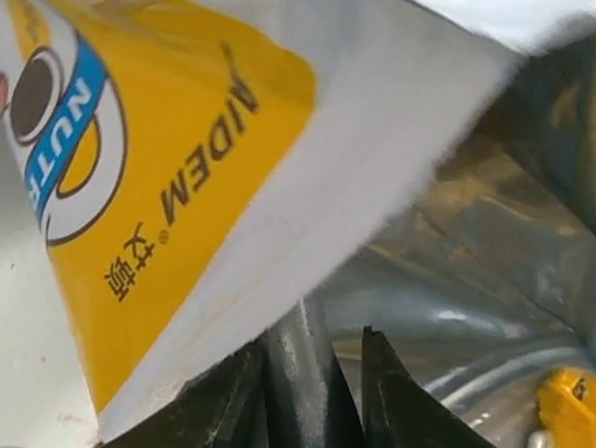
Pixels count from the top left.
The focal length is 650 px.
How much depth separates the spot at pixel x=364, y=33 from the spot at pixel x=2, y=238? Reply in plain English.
by 15.7 cm
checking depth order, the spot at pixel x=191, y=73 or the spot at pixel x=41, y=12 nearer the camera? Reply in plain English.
Should be the spot at pixel x=191, y=73.
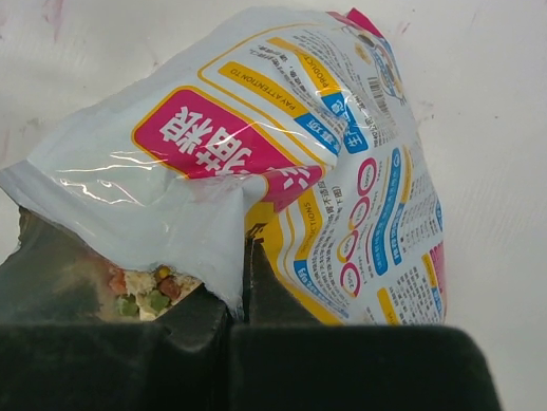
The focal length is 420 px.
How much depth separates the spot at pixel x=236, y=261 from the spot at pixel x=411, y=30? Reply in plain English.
by 27.6 cm
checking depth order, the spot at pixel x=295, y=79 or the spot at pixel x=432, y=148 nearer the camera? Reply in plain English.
Should be the spot at pixel x=295, y=79.
